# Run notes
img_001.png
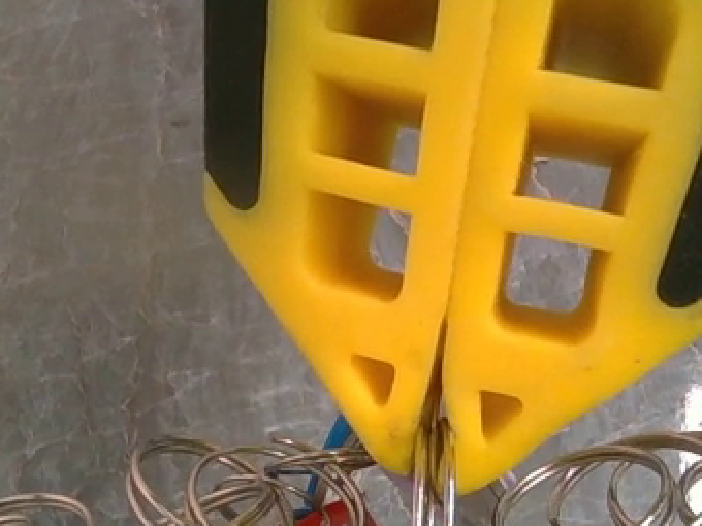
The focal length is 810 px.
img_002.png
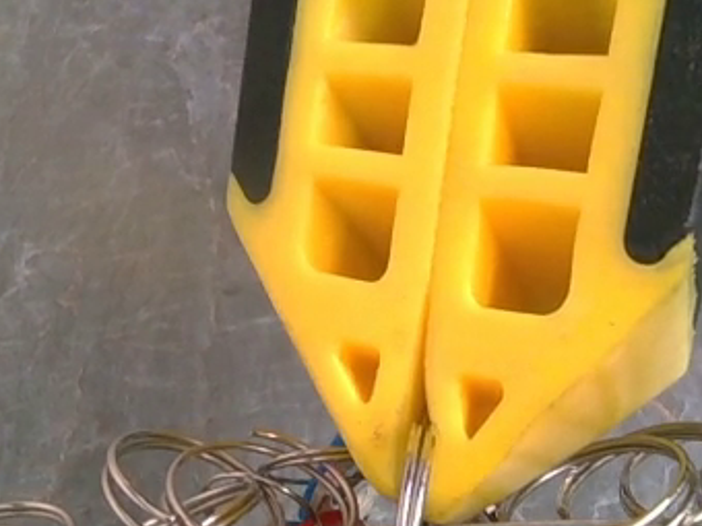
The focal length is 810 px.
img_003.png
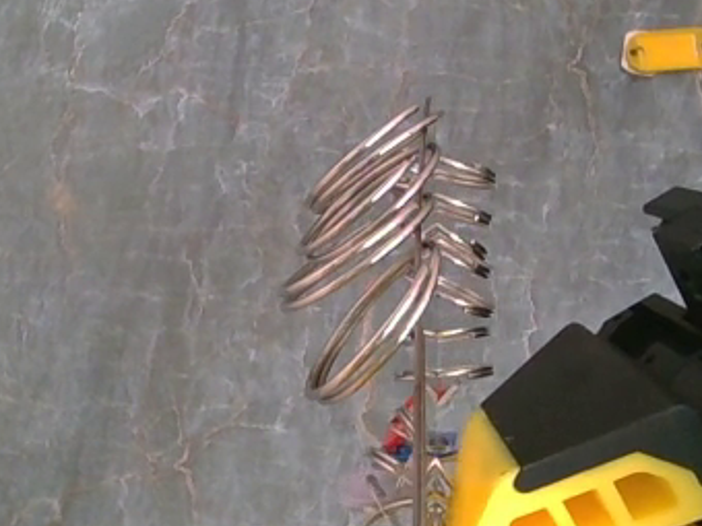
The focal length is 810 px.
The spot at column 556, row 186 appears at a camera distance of 41.8 cm.
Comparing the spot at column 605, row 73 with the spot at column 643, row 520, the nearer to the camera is the spot at column 643, row 520.
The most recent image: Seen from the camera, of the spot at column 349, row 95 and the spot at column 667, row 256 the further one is the spot at column 349, row 95.
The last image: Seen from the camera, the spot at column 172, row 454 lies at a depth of 41.8 cm.
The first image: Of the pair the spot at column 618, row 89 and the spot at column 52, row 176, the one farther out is the spot at column 52, row 176.
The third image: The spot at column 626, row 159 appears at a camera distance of 41.7 cm.
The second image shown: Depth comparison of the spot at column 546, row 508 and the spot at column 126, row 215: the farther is the spot at column 126, row 215.
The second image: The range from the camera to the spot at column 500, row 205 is 8.2 cm.
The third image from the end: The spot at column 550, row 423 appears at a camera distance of 8.4 cm.
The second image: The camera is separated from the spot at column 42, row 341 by 36.7 cm.
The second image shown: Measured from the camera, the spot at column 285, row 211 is 9.1 cm away.
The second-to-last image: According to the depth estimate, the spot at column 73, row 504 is 31.7 cm from the camera.
